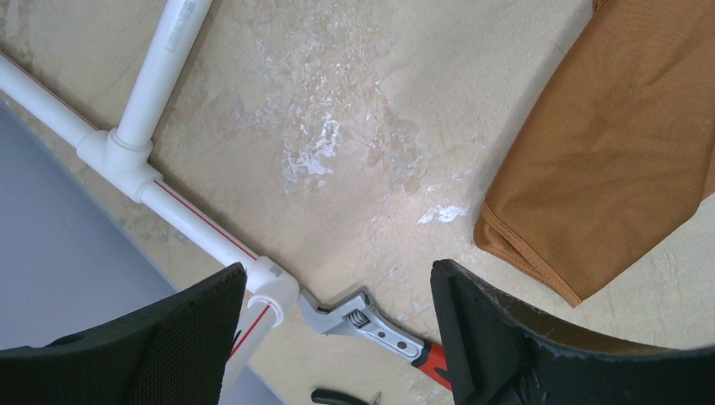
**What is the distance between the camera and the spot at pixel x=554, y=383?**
2.5 inches

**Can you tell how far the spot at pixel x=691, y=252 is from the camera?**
9.9 inches

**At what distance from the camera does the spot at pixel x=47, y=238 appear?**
14.4 inches

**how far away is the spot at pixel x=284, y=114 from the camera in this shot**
11.4 inches

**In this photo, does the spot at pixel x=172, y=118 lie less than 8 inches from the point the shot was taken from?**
nope

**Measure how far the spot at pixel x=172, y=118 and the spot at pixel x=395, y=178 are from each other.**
8.0 inches

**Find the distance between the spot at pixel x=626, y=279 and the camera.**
10.6 inches

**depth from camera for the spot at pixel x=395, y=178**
11.3 inches

